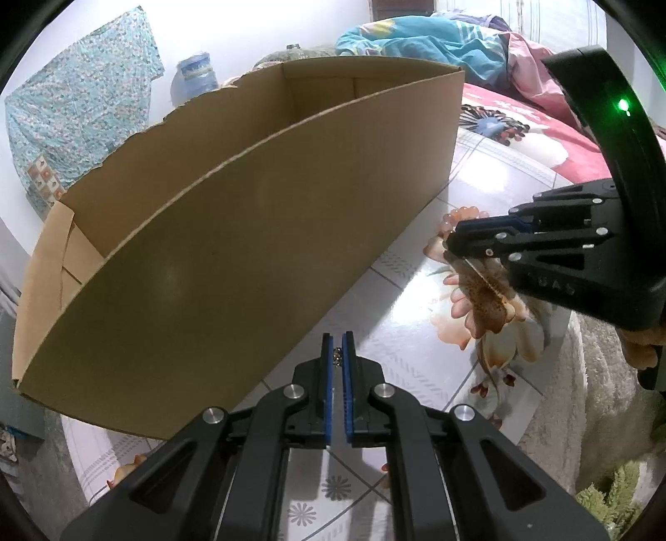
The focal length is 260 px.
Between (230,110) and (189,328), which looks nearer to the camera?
(189,328)

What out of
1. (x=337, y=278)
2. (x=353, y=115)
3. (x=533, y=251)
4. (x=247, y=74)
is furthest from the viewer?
(x=247, y=74)

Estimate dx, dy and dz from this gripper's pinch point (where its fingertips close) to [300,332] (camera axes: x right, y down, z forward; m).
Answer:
(-0.018, -0.006, 0.010)

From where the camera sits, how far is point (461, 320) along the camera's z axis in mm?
141

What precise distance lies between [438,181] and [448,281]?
92 mm

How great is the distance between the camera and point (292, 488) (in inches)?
3.86

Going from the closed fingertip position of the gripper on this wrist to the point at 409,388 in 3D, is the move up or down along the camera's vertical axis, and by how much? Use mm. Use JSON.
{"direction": "down", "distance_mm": 23}

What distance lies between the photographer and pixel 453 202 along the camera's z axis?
200mm

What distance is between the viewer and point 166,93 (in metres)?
1.21

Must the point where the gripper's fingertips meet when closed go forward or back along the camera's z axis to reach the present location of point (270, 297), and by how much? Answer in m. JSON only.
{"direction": "back", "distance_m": 0.032}

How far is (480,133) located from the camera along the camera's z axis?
25.9cm

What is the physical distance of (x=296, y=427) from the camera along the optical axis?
0.219ft

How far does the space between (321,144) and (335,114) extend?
0.01 meters

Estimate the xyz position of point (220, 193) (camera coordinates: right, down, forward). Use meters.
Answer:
(-0.028, -0.022, 0.057)

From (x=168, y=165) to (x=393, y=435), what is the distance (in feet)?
0.92

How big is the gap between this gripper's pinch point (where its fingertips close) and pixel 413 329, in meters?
0.05

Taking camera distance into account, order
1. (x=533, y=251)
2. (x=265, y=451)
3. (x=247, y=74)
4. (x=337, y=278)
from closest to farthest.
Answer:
(x=265, y=451) → (x=533, y=251) → (x=337, y=278) → (x=247, y=74)

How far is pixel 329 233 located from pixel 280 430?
0.258 feet

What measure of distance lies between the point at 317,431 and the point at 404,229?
156mm

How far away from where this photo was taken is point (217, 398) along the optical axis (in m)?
0.11

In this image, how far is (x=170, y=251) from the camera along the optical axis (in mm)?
54

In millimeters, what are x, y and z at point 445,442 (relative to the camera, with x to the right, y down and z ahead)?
(34, 50, 62)

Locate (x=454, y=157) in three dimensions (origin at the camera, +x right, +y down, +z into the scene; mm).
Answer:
(130, -132, 229)

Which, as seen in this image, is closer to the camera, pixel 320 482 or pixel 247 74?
pixel 320 482

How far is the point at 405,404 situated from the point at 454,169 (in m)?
0.24

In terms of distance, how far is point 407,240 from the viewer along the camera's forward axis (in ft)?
0.59

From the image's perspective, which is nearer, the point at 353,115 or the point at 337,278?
the point at 353,115
